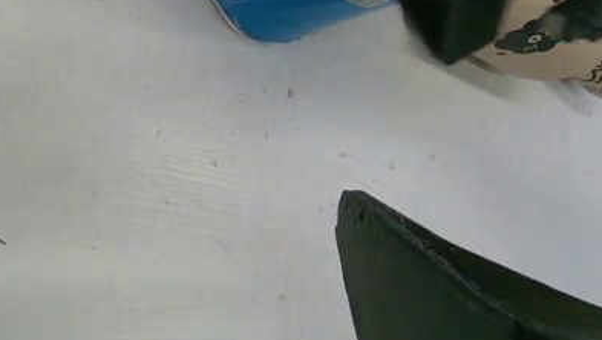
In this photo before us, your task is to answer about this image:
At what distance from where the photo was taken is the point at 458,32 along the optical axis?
0.21 meters

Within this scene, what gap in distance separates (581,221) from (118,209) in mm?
434

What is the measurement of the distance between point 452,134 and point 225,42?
0.20 meters

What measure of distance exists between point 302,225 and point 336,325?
0.06m

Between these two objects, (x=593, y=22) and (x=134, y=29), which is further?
(x=134, y=29)

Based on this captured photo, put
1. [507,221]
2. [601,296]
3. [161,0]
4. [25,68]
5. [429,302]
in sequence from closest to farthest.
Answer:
1. [429,302]
2. [25,68]
3. [161,0]
4. [507,221]
5. [601,296]

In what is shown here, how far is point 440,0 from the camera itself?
222mm

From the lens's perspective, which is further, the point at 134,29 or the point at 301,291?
the point at 301,291

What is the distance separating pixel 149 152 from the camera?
31.9cm

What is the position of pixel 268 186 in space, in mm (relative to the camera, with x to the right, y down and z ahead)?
(-19, 9, 371)

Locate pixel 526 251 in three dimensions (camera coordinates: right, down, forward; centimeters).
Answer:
(16.5, 6.0, 54.3)

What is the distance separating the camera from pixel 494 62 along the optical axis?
47.9 cm

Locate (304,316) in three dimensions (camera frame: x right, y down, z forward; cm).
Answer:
(0.0, 8.1, 38.3)

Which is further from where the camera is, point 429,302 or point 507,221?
point 507,221

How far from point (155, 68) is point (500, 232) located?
1.005 feet

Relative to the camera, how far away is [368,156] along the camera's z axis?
42.9cm

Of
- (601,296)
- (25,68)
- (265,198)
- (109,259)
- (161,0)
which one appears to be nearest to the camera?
(25,68)

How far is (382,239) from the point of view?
0.12 meters

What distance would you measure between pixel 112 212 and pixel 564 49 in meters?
0.31

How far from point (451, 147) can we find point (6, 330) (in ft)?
1.08

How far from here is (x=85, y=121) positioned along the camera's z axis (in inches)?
11.65

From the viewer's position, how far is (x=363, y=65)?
433mm

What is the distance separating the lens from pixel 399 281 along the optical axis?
4.53 inches
